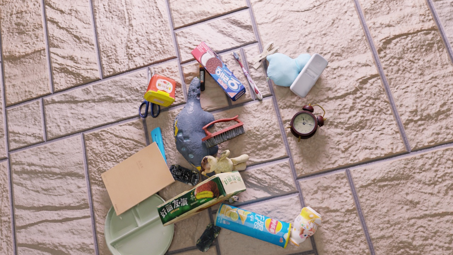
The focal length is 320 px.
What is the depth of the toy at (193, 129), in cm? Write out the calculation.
Edges: (189, 87), (199, 169)
Physical span across the view: about 25.7 cm
Span in the image = sqrt((199 - 189)^2 + (169 - 87)^2) = 83 px
Depth = focal length * physical span / span in the image = 320 * 25.7 / 83 = 99.1 cm
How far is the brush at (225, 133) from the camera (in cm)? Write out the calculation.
Edges: (201, 140), (243, 122)
Physical span across the view: about 13.6 cm
Span in the image = sqrt((243 - 201)^2 + (140 - 122)^2) = 46 px
Depth = focal length * physical span / span in the image = 320 * 13.6 / 46 = 94.6 cm
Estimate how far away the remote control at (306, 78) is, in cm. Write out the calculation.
Edges: (322, 56), (295, 94)
Physical span across the view: about 14.1 cm
Span in the image = sqrt((322 - 295)^2 + (94 - 56)^2) = 47 px
Depth = focal length * physical span / span in the image = 320 * 14.1 / 47 = 96.0 cm
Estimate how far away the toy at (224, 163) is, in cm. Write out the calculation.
Edges: (201, 164), (249, 158)
Physical span across the view: about 14.2 cm
Span in the image = sqrt((249 - 201)^2 + (164 - 158)^2) = 48 px
Depth = focal length * physical span / span in the image = 320 * 14.2 / 48 = 94.7 cm
